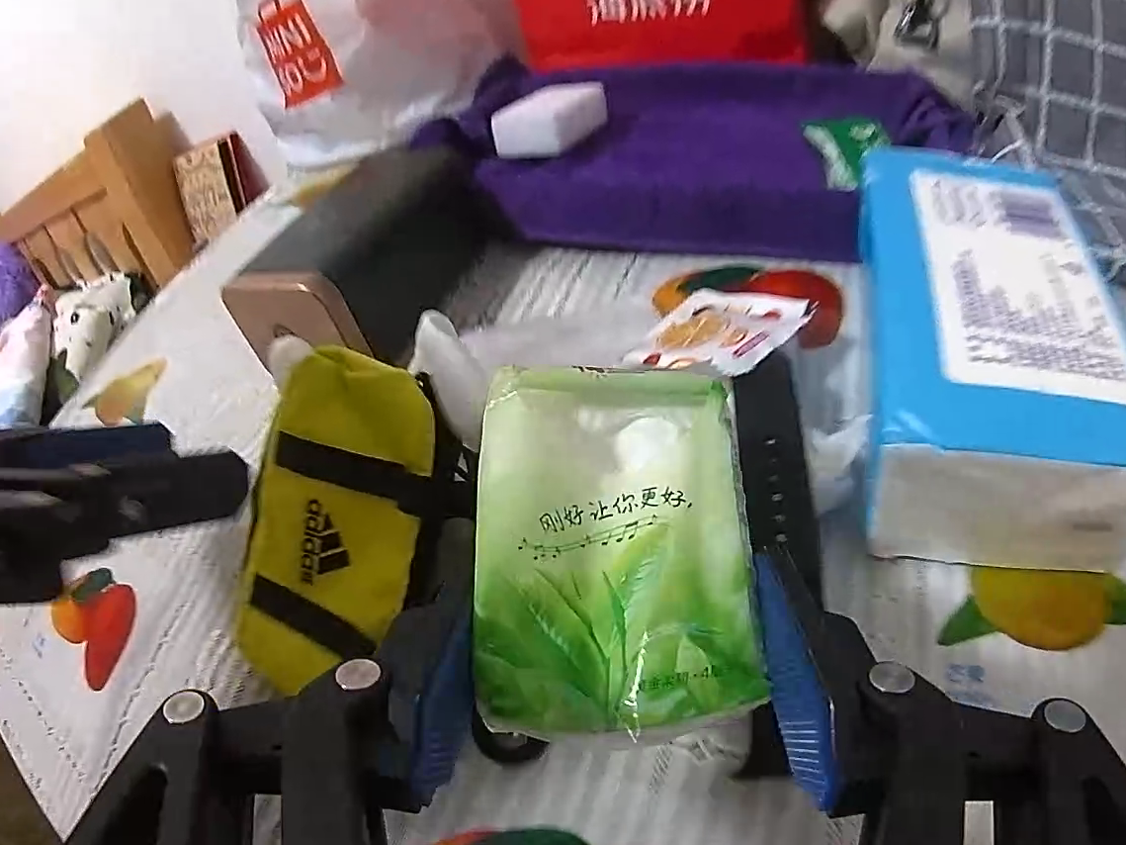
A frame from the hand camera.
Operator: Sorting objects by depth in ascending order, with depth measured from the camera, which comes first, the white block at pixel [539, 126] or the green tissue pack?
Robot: The green tissue pack
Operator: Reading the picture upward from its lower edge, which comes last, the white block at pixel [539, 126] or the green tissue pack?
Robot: The white block
